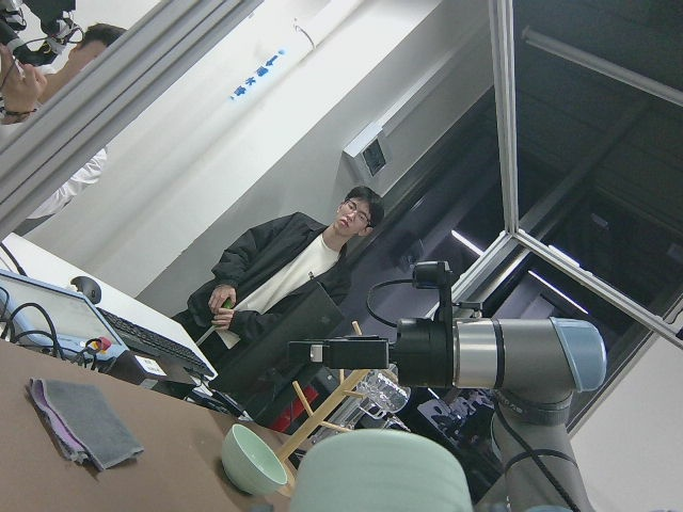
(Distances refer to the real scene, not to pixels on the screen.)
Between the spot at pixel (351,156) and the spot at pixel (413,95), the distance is 0.54 m.
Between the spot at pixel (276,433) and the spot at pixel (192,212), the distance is 1.56 m.
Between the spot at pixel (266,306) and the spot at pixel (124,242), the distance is 1.01 m.
